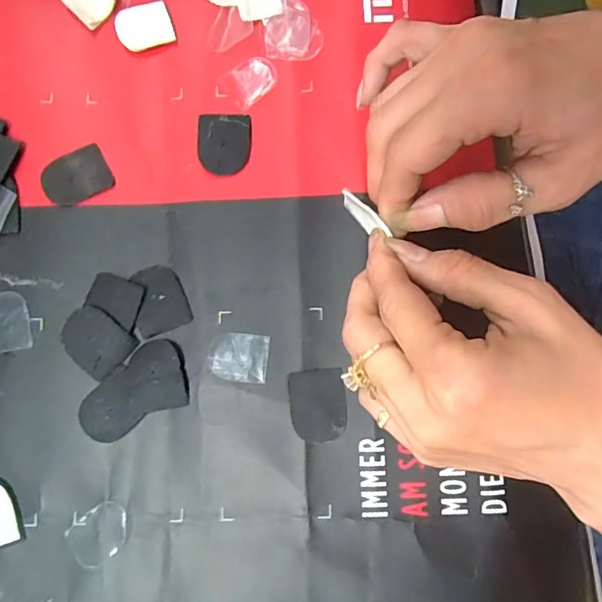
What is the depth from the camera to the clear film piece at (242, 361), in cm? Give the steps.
Opposite edges: (207, 358), (268, 358)
Physical size across the view ~ 3.0 cm
Size in pixels = 268 - 207 = 61 px
Focal length ~ 500 px
Depth = focal length * physical size / size in pixels = 500 * 3.0 / 61 = 24.6 cm
